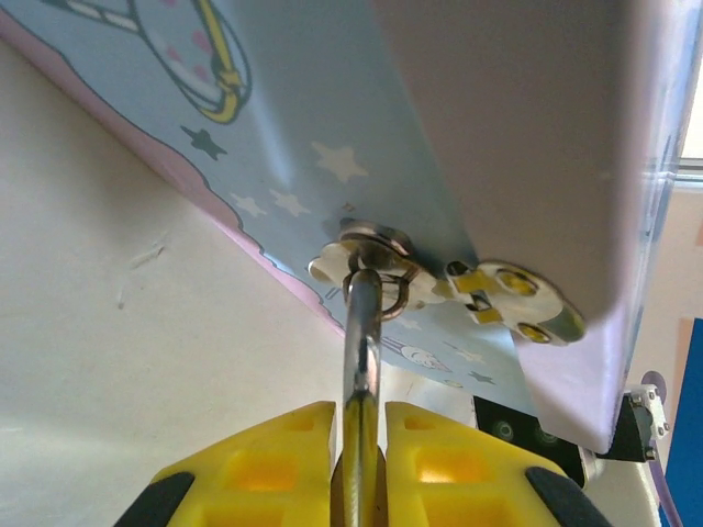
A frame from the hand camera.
The spot at pixel column 666, row 359 vs the spot at pixel column 34, row 191: how much deeper into the scene is the first in mm? Just the number. 525
Of the spot at pixel column 43, row 362 and the spot at pixel column 209, row 367, which lies nearer to the camera? spot at pixel column 43, row 362
From the camera's viewpoint, is the spot at pixel column 291, row 506 closer in than the spot at pixel column 121, row 254? yes
Can you measure the spot at pixel column 121, row 254 to the spot at pixel column 43, row 362 in mm? Just the number. 21
What depth does the camera see the spot at pixel column 528, row 435 at in mm? Just the number. 171
What distance separates the spot at pixel column 528, row 435 from the spot at pixel column 291, row 506 in mm? Just the number. 144
